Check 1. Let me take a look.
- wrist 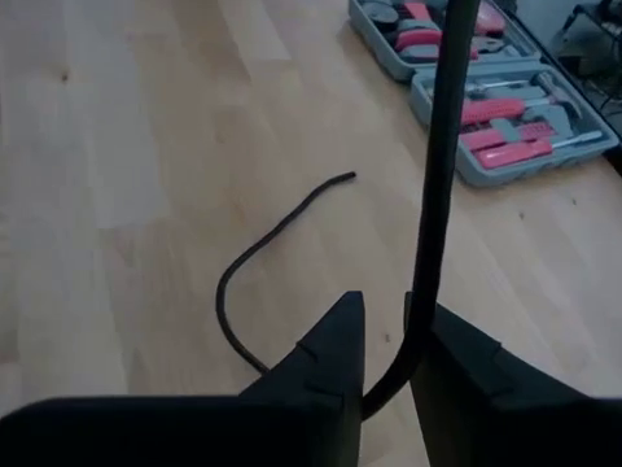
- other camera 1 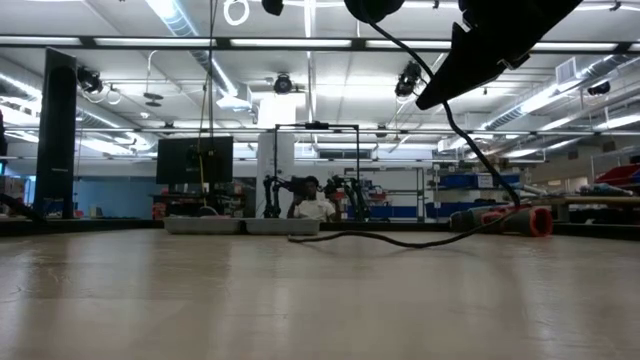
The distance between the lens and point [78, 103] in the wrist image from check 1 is 309 millimeters.
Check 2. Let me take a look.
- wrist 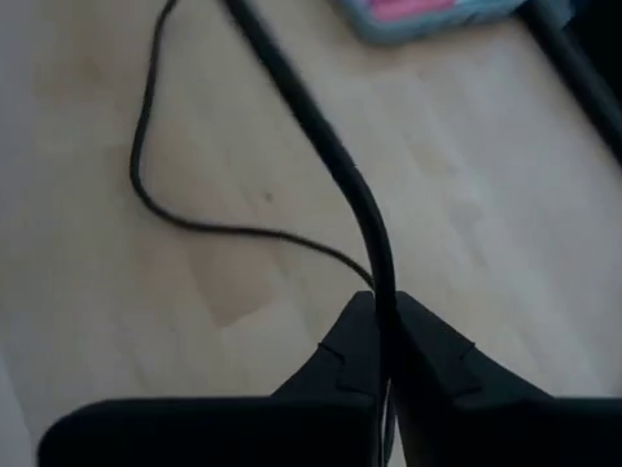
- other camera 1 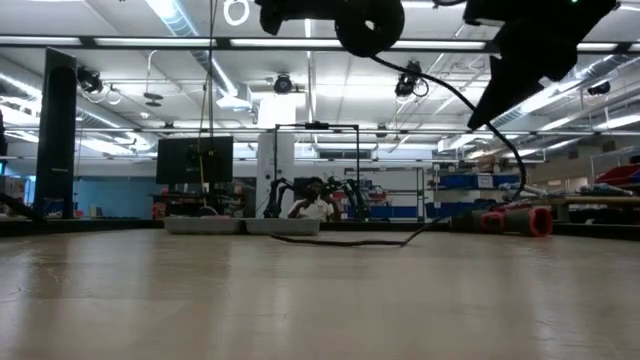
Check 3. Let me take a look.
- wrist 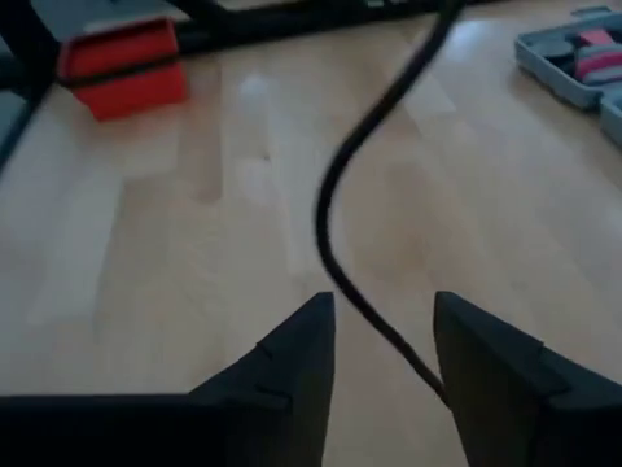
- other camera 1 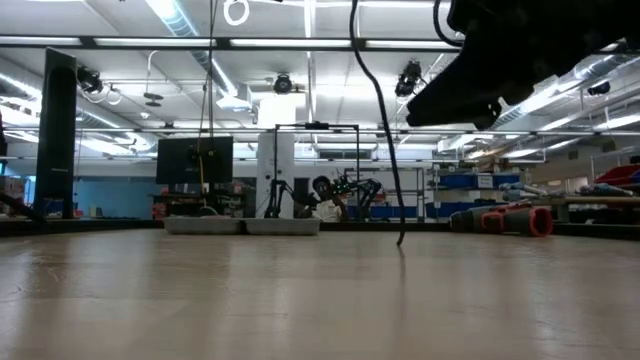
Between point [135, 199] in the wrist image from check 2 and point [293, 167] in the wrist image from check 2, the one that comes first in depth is point [135, 199] in the wrist image from check 2.
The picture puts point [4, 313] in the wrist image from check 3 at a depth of 291 millimeters.
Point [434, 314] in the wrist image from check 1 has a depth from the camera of 85 millimeters.
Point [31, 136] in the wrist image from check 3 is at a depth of 455 millimeters.
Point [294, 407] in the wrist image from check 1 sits 35 millimeters from the camera.
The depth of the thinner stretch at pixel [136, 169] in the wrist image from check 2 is 243 millimeters.
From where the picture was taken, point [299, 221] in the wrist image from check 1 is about 295 millimeters away.
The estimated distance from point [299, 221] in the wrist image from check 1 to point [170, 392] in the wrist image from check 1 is 133 millimeters.
